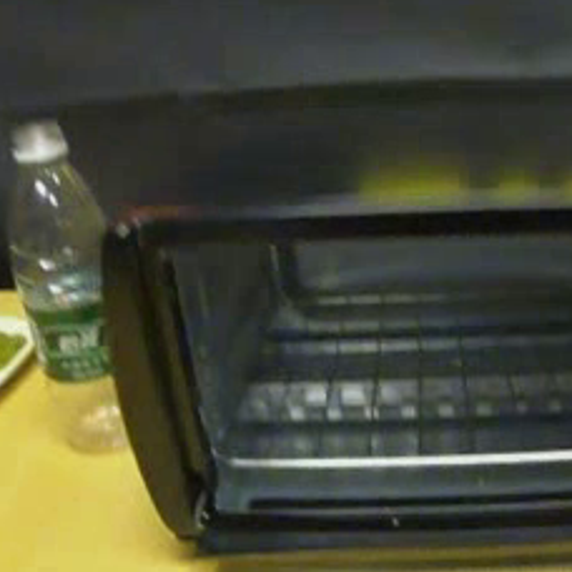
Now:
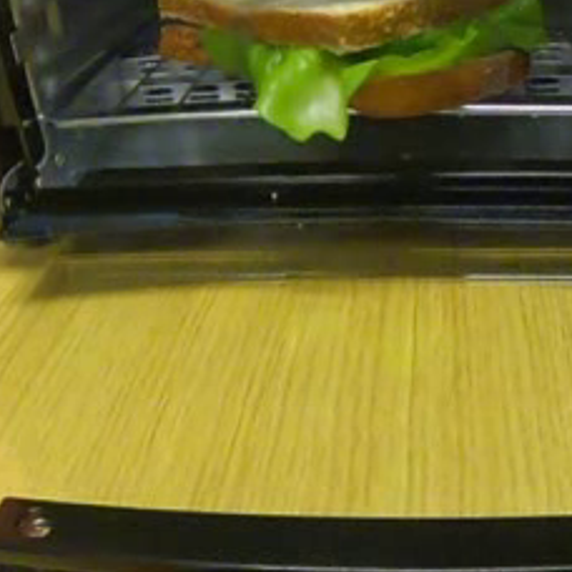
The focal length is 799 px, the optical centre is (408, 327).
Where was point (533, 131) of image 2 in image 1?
[569, 470]
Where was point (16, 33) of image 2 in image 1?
[201, 402]
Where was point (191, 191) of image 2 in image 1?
[334, 519]
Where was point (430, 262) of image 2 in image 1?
[503, 556]
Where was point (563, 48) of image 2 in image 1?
out of view
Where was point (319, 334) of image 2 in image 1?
out of view
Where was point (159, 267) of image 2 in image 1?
[306, 560]
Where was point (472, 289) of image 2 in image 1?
out of view
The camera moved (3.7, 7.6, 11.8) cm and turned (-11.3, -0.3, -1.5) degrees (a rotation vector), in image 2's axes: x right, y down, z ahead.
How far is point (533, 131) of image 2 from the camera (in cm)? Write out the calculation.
Same point in image 1: (569, 470)
Lens distortion: too large to triangulate
Depth ≈ 24.9 cm
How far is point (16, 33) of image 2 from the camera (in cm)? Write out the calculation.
Same point in image 1: (201, 402)
Lens distortion: too large to triangulate
Depth ≈ 23.1 cm
